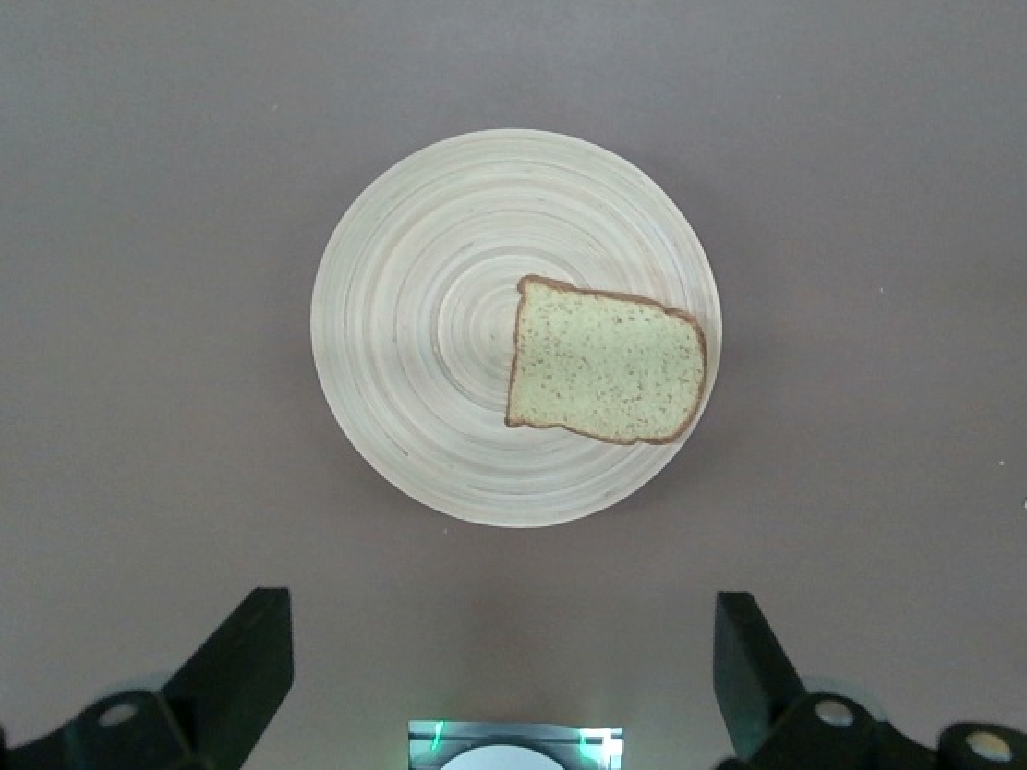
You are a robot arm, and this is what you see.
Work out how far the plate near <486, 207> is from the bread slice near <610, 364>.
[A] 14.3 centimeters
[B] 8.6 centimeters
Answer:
A
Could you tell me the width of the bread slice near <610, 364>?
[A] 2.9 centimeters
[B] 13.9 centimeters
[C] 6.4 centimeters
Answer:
B
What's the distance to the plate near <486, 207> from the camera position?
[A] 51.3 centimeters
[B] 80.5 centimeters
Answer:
A
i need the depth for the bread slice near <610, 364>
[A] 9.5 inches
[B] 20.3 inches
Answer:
B
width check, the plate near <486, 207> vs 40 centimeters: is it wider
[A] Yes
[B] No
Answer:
B
